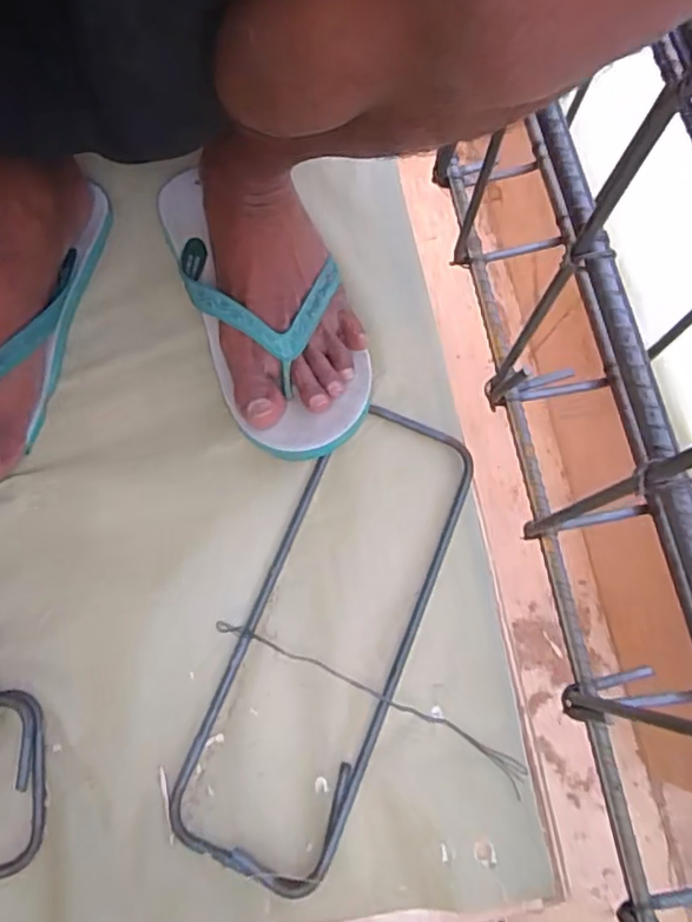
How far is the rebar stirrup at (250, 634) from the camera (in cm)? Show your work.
Edges: (424, 422), (231, 870)
True span ~ 31.3 cm
Span in pixels = sqrt((424 - 231)**2 + (870 - 422)**2) = 488 px
Focal length ~ 690 px
Distance = focal length * true span / span in pixels = 690 * 31.3 / 488 = 44.3 cm
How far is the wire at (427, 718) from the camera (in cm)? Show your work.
Edges: (222, 620), (523, 786)
True span ~ 21.3 cm
Span in pixels = sqrt((523 - 222)**2 + (786 - 620)**2) = 344 px
Distance = focal length * true span / span in pixels = 690 * 21.3 / 344 = 42.7 cm
